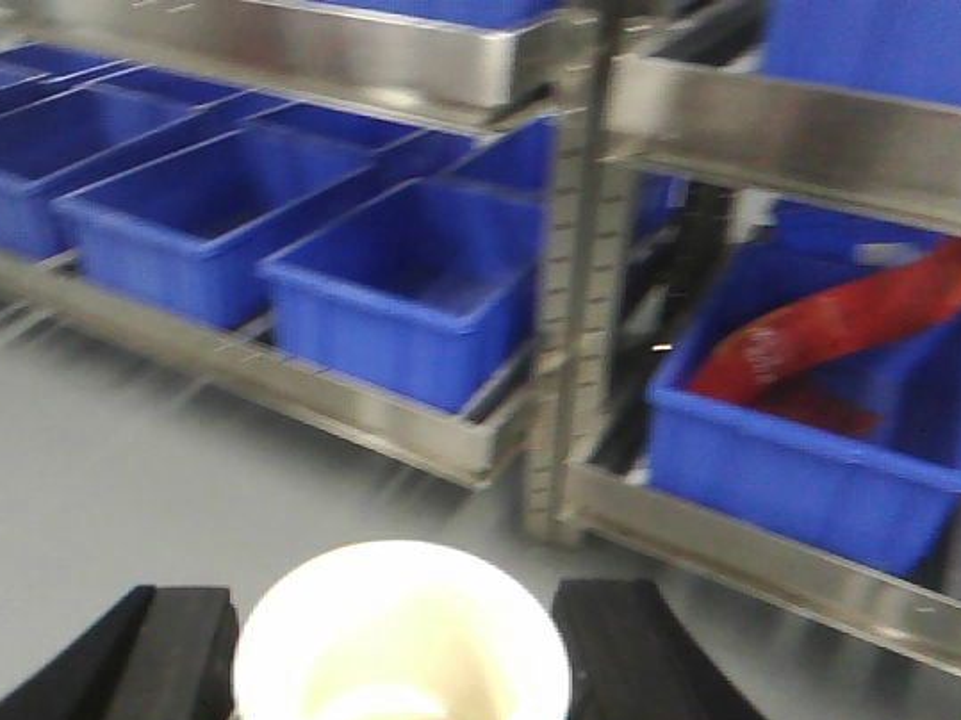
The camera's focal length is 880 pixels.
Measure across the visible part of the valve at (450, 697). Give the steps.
True span ≈ 4.0 cm
Edge pixels: (234, 697), (569, 697)
Span in the image = 569 - 234 = 335 px
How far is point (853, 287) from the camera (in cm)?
125.1
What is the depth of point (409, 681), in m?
0.17
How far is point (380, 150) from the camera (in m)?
1.64
